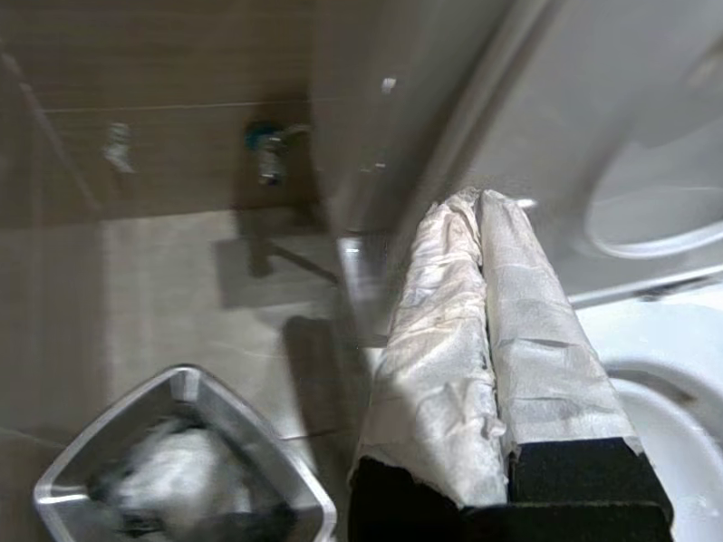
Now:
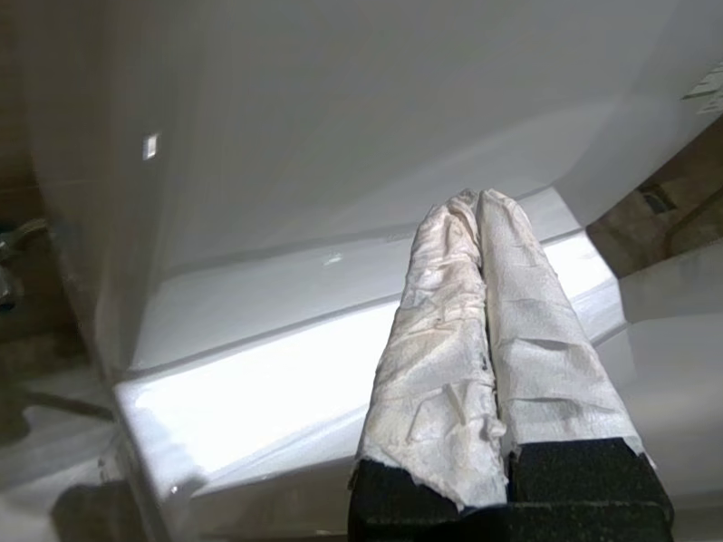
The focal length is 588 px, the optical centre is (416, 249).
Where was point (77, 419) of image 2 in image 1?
[302, 271]
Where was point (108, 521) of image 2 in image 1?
[314, 344]
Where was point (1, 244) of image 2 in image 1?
[275, 138]
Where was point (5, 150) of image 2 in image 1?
[286, 75]
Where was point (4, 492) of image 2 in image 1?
[255, 308]
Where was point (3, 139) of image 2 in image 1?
[286, 67]
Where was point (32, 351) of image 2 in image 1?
[279, 217]
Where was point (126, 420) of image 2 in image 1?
[343, 257]
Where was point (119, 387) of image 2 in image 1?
[341, 237]
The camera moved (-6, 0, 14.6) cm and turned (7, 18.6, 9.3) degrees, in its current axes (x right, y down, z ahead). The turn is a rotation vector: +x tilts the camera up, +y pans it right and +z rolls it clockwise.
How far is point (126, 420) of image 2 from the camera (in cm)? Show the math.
Same point in image 1: (343, 257)
Lens distortion: small
With the camera's turn undone = (343, 257) rotated by (-7, -18.6, -9.3) degrees = (141, 364)
Shift in y = 364 - 420 = -56 px
Pixels from centre = 364 - 249 = 115 px
Depth = (focal length * move down - pixels from centre * move ahead) / shift = (588 * 0 - 115 * 14.6) / (-56) = (0 - 1679) / (-56) = -1679 / (-56) = 30.0 cm
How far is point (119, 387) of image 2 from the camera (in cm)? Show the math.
Same point in image 1: (341, 237)
Lens distortion: small
With the camera's turn undone = (341, 237) rotated by (-7, -18.6, -9.3) degrees = (135, 342)
Shift in y = 342 - 387 = -45 px
Pixels from centre = 342 - 249 = 93 px
Depth = (focal length * move down - pixels from centre * move ahead) / shift = (588 * 0 - 93 * 14.6) / (-45) = (0 - 1357.8) / (-45) = -1357.8 / (-45) = 30.2 cm
